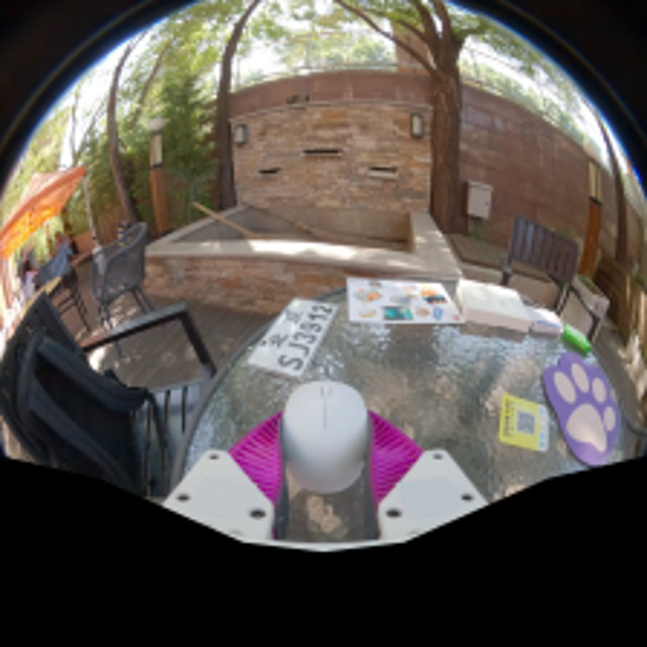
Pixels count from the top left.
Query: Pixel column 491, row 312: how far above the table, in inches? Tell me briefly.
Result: Its height is 1.0 inches.
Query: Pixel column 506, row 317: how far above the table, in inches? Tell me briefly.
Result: It's 0.9 inches up.
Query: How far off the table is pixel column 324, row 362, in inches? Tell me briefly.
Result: Its height is 0.0 inches.
